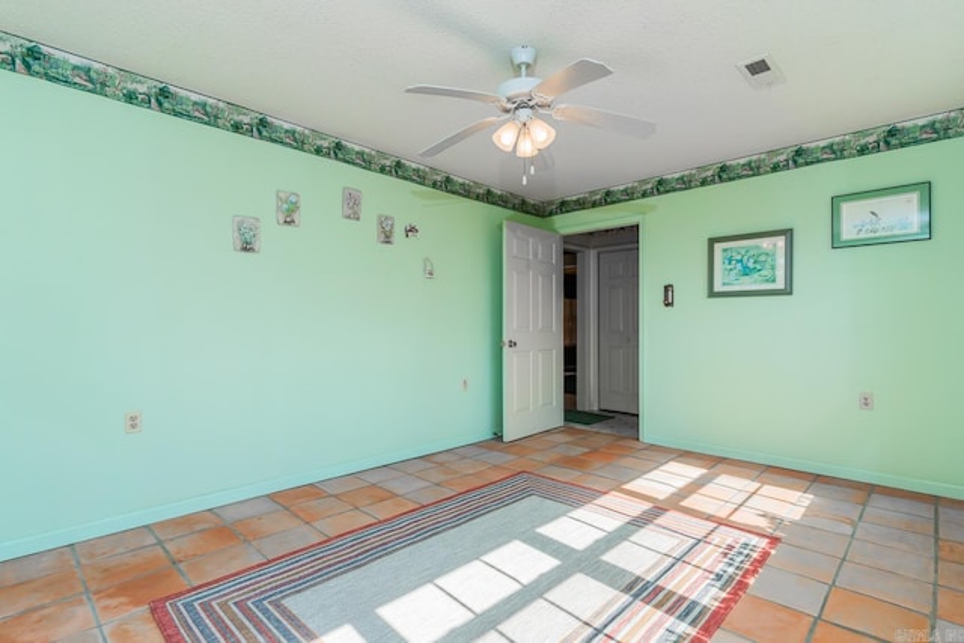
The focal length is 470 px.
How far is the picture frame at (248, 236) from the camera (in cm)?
292.4
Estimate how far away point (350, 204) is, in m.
3.447
